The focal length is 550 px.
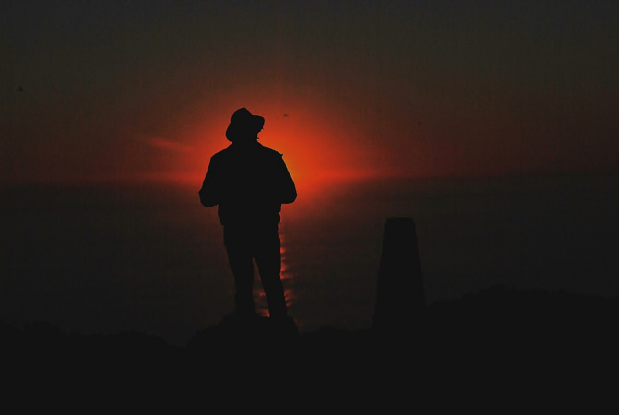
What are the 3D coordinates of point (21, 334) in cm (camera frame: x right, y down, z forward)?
(-479, 212, 916)

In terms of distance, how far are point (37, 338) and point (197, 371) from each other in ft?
11.5

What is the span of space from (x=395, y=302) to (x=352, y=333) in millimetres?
2097

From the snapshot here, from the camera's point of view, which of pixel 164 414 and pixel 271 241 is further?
pixel 271 241

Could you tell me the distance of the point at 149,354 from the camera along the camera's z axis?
27.3 ft

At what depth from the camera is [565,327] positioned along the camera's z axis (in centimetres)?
834

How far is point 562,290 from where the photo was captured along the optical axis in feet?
35.8

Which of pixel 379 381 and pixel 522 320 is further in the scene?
pixel 522 320

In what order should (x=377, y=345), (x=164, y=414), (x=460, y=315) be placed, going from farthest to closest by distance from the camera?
1. (x=460, y=315)
2. (x=377, y=345)
3. (x=164, y=414)

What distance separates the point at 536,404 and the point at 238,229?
436 cm

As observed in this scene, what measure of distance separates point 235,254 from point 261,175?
4.04ft

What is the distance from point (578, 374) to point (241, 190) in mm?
4950

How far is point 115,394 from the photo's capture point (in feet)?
22.6

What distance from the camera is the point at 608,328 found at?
323 inches

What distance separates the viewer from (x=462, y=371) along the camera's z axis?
22.5ft

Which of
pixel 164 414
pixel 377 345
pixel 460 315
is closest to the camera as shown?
pixel 164 414

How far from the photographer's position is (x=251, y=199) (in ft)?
25.4

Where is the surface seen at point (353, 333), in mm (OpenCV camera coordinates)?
(745, 2129, 9305)

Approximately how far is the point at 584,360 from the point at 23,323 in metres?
9.32

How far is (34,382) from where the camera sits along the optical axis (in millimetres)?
7410

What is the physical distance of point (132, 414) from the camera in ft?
21.0

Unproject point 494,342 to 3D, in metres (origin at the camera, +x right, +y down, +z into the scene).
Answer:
(2.61, 1.90, 7.75)

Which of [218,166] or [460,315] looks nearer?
[218,166]
